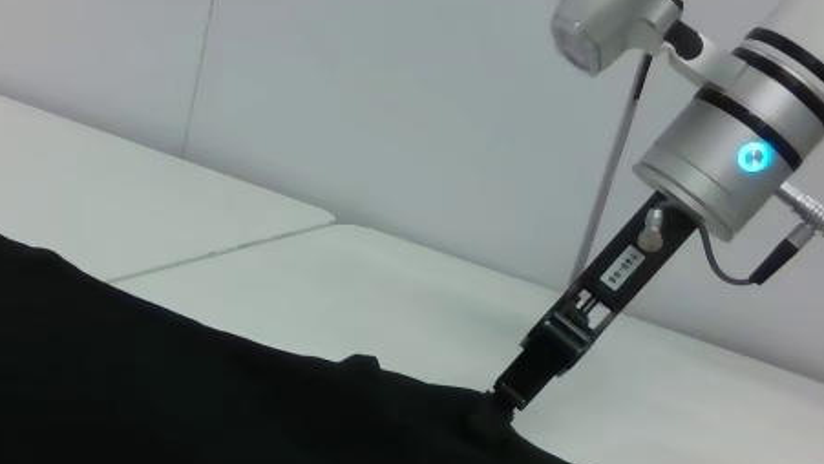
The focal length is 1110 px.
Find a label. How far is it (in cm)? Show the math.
Position in the image: (623, 267)
Edges: (607, 285), (637, 251)
Apparent size = sqrt((637 - 607)**2 + (285 - 251)**2) = 45 px
Physical size ~ 2.0 cm
Depth = focal length * physical size / apparent size = 1110 * 2.0 / 45 = 49.3 cm
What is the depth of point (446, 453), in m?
0.502
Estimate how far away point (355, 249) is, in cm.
82.5
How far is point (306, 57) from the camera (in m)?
0.892
